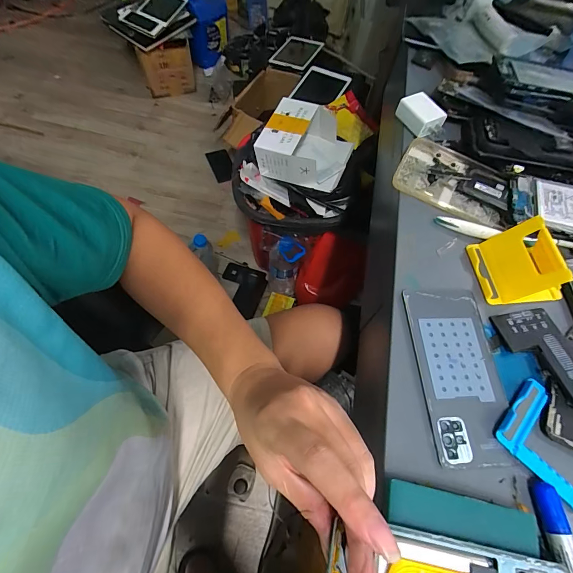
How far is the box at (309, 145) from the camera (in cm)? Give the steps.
Edges: (260, 133), (351, 155)
Actual size: about 22.5 cm
Apparent size = sqrt((351 - 260)^2 + (155 - 133)^2) = 94 px
Focal length: about 330 px
Depth = focal length * actual size / apparent size = 330 * 22.5 / 94 = 79.0 cm
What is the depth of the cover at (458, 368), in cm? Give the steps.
Edges: (441, 291), (480, 466)
Actual size: about 16.4 cm
Apparent size = sqrt((480 - 441)^2 + (466 - 291)^2) = 179 px
Depth = focal length * actual size / apparent size = 330 * 16.4 / 179 = 30.2 cm
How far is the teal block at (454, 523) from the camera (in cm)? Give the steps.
Edges: (388, 500), (539, 536)
Actual size: about 11.5 cm
Apparent size = sqrt((539 - 388)^2 + (536 - 500)^2) = 155 px
Depth = focal length * actual size / apparent size = 330 * 11.5 / 155 = 24.5 cm
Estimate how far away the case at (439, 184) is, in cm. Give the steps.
Edges: (394, 173), (504, 223)
Actual size: about 14.5 cm
Apparent size = sqrt((504 - 394)^2 + (223 - 173)^2) = 121 px
Depth = focal length * actual size / apparent size = 330 * 14.5 / 121 = 39.5 cm
